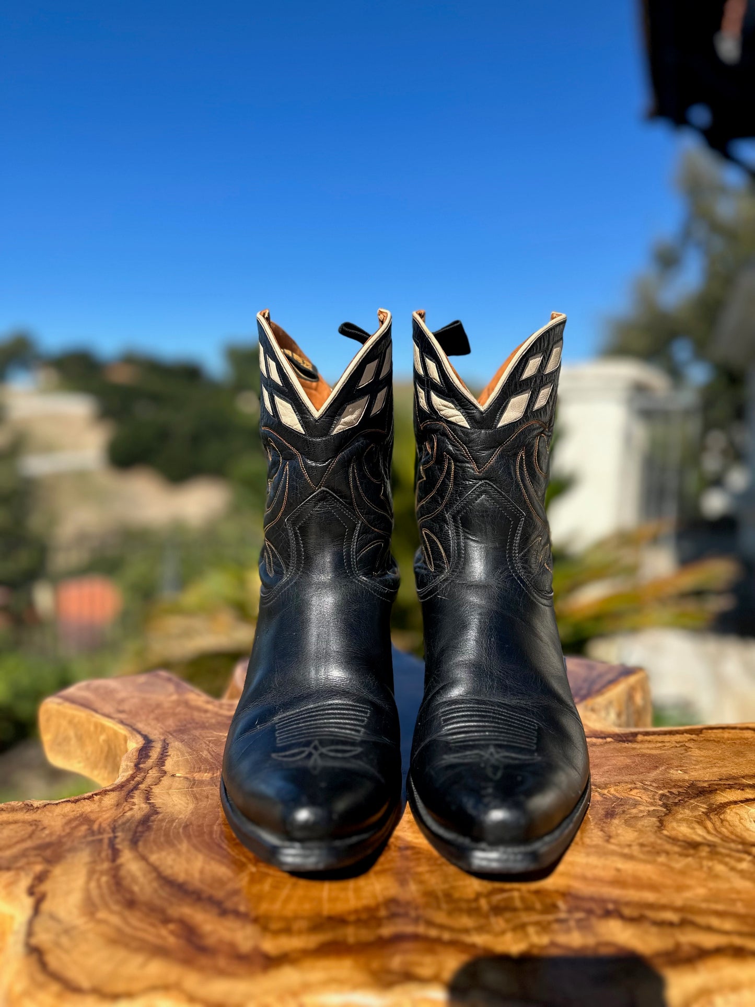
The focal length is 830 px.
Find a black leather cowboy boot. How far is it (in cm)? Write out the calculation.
Location: (321, 616)
Endpoints: (309, 870), (341, 326)
Span in the image = √((341 − 309)² + (870 − 326)²) = 545 px
Real span ≈ 28.0 cm
Depth = focal length × real span ÷ span in the image = 830 × 28.0 ÷ 545 = 42.6 cm
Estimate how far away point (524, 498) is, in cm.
44.9
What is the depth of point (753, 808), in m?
0.39
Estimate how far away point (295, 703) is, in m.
0.40
